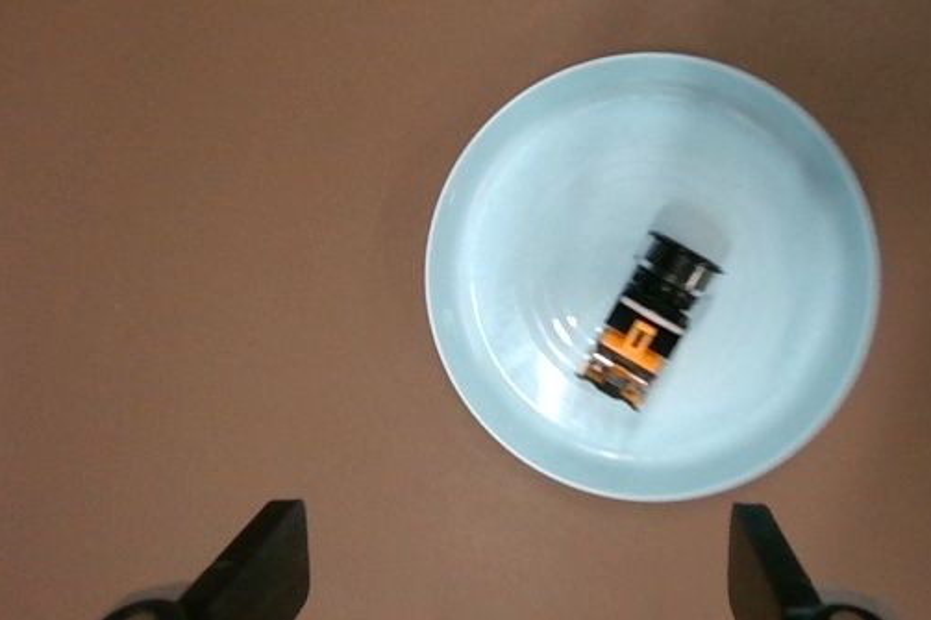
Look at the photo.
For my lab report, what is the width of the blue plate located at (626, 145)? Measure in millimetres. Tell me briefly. Maybe 188 mm.
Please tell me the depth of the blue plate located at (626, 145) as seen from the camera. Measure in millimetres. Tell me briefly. Looks like 304 mm.
